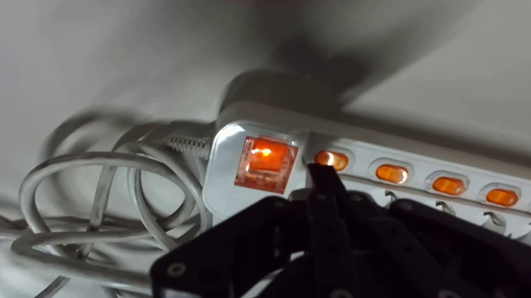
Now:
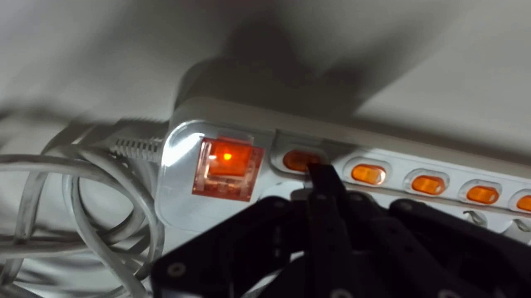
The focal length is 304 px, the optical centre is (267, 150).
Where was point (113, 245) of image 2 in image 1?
[169, 230]
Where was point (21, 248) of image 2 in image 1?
[93, 235]
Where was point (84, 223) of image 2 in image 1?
[145, 211]
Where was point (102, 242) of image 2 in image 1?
[160, 228]
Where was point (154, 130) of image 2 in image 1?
[204, 130]
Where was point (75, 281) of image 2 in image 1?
[134, 262]
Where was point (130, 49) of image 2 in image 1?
[187, 62]
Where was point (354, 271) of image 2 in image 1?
on the gripper
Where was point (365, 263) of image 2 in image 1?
on the gripper
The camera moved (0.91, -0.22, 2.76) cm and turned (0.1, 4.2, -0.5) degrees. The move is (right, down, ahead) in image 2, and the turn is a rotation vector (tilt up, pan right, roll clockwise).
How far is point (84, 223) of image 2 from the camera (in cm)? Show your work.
In image 1: (145, 211)
Lens distortion: small
With the camera's turn undone = (145, 211) rotated by (-0.1, -4.2, 0.5) degrees = (118, 212)
Shift in x = 118 - 84 = 34 px
Pixels from centre = 118 - 267 = -149 px
Depth = (focal length * move right - pixels from centre * move ahead) / shift = (304 * 0.91 - (-149) * 2.76) / 34 = (276.64 - (-411.24)) / 34 = 687.88 / 34 = 20.2 cm
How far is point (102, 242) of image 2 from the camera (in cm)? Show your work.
In image 1: (160, 228)
Lens distortion: small
With the camera's turn undone = (160, 228) rotated by (-0.1, -4.2, 0.5) degrees = (133, 230)
Shift in x = 133 - 102 = 31 px
Pixels from centre = 133 - 267 = -134 px
Depth = (focal length * move right - pixels from centre * move ahead) / shift = (304 * 0.91 - (-134) * 2.76) / 31 = (276.64 - (-369.84)) / 31 = 646.48 / 31 = 20.9 cm
